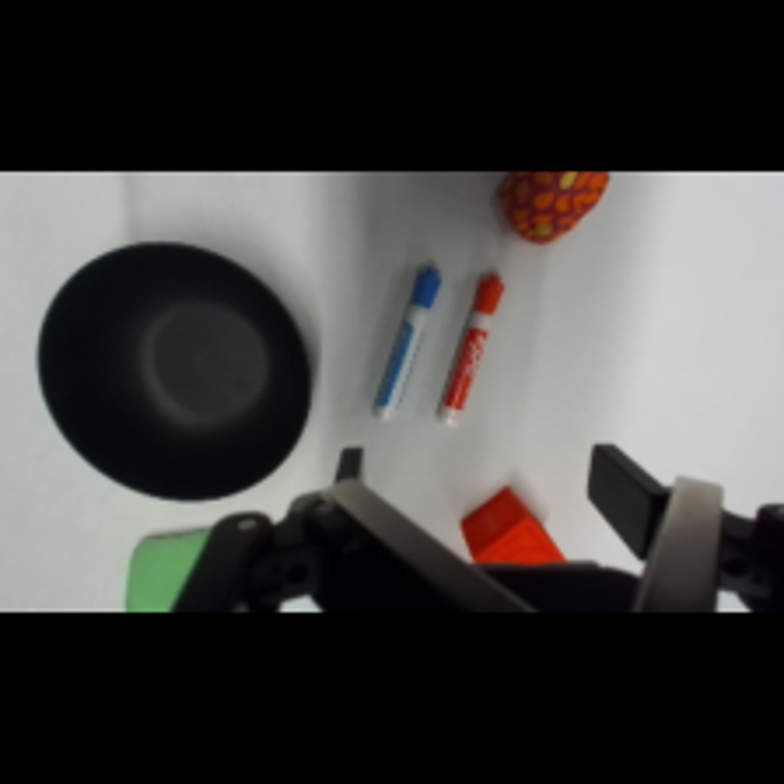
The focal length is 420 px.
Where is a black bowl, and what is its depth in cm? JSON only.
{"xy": [173, 372], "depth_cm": 33.2}
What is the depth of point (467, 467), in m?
0.37
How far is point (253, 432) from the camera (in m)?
0.33
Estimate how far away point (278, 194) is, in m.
0.31
